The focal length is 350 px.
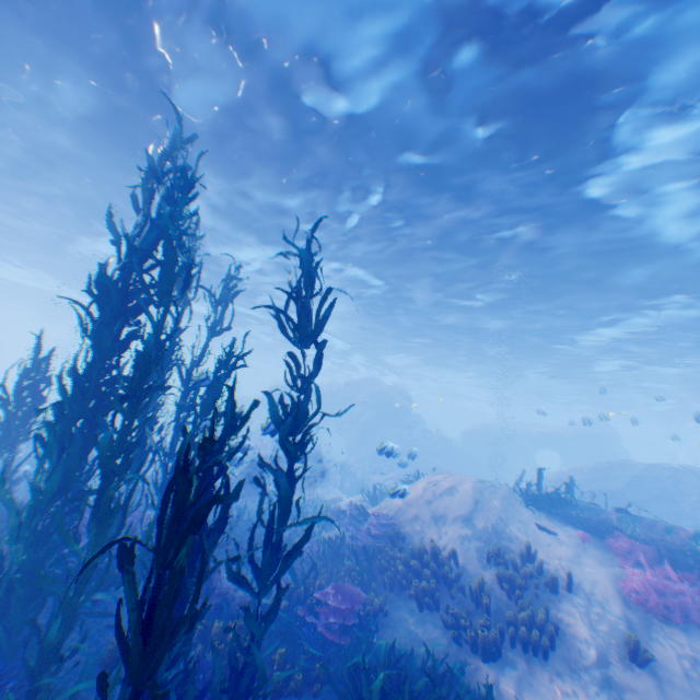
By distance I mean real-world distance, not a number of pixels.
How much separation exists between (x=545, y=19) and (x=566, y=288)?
1223 cm

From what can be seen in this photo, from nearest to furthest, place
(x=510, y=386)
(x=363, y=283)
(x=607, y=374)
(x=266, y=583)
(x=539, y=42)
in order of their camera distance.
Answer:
(x=266, y=583)
(x=539, y=42)
(x=363, y=283)
(x=607, y=374)
(x=510, y=386)

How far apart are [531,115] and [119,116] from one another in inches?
481

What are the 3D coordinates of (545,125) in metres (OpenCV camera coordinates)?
(5.01, -5.76, 8.98)

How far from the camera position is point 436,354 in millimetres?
32094

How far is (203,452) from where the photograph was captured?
9.45 ft

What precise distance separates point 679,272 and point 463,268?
8.26 metres

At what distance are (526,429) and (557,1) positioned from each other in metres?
35.5

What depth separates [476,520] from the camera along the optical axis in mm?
10430

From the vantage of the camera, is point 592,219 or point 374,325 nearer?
point 592,219

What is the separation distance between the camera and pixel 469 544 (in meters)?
9.71

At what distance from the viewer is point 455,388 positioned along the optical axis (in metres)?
46.9

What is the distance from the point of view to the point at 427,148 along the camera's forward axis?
10297mm

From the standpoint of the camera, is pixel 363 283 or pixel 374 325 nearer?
pixel 363 283

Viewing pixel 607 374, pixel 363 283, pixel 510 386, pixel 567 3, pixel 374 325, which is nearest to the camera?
pixel 567 3

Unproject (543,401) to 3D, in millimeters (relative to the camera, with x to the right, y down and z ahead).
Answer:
(24889, 6698, 45125)

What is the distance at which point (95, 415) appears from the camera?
5344mm

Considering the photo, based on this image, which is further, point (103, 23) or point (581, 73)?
point (103, 23)

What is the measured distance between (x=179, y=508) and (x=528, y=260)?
52.2 feet

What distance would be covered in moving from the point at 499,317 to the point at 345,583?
17854 millimetres

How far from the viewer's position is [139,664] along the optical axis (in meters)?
2.58

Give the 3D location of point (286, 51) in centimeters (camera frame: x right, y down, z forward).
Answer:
(-152, -710, 834)

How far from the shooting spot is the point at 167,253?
521cm
